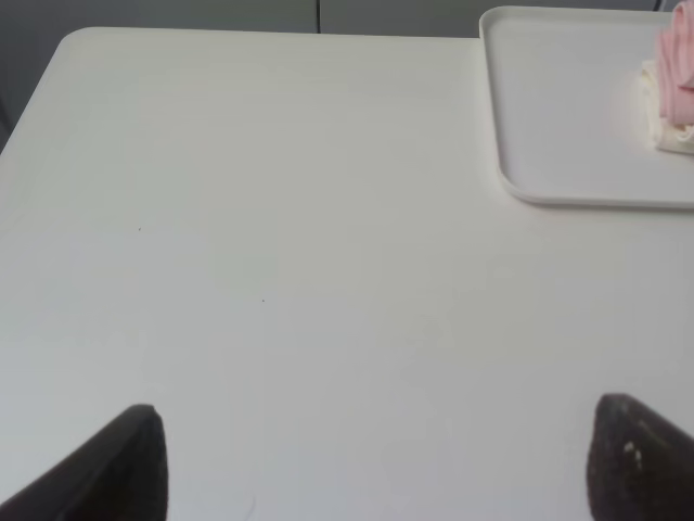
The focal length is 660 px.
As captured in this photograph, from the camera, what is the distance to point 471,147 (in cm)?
54.5

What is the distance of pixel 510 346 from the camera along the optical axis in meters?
0.422

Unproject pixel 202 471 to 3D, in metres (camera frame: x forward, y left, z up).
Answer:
(0.366, 0.084, -0.114)

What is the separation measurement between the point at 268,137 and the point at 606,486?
46.6 cm

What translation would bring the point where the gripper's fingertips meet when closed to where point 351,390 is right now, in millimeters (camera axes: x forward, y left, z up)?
(277, 4, -46)

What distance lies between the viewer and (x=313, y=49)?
623 mm

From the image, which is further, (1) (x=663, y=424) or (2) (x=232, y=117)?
(2) (x=232, y=117)

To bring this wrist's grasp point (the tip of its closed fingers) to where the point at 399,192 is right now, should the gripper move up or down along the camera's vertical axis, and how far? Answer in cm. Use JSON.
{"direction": "up", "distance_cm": 8.6}

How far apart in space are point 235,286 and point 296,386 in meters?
0.088

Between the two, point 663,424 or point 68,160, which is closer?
point 663,424

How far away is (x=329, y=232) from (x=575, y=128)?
238 millimetres

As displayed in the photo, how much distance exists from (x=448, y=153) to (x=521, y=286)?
0.464 feet

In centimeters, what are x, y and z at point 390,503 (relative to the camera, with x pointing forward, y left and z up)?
(35.9, -2.0, -12.9)

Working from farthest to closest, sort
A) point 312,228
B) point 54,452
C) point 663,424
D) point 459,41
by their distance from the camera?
point 459,41
point 312,228
point 54,452
point 663,424

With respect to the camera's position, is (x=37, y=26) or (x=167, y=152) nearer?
(x=167, y=152)

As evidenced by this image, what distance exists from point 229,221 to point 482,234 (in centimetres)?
18.6

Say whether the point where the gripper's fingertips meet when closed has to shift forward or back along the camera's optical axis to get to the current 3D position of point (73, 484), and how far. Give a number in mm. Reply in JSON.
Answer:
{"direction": "back", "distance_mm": 33}

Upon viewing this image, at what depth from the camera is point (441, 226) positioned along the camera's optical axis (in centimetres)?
48.8

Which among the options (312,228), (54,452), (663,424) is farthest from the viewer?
(312,228)

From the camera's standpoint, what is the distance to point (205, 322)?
42.8 cm

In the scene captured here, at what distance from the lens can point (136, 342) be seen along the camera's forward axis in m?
0.417

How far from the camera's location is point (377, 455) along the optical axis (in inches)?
14.79

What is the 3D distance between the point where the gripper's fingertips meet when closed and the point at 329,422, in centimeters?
27.1

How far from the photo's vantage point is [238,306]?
1.432 ft

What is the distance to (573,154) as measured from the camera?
53.9 cm

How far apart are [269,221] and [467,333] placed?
0.166 m

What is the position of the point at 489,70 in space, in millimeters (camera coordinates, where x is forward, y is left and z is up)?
(601, -124, 177)
